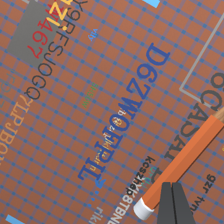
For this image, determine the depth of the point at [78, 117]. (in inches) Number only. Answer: 5.1
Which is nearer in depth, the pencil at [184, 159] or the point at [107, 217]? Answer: pencil at [184, 159]
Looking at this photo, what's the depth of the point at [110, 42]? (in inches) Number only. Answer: 4.8
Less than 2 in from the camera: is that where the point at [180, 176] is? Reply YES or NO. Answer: NO
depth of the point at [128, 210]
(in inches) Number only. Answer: 5.1
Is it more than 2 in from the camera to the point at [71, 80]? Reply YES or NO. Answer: YES
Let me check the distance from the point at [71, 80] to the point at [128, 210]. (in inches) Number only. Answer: 3.5
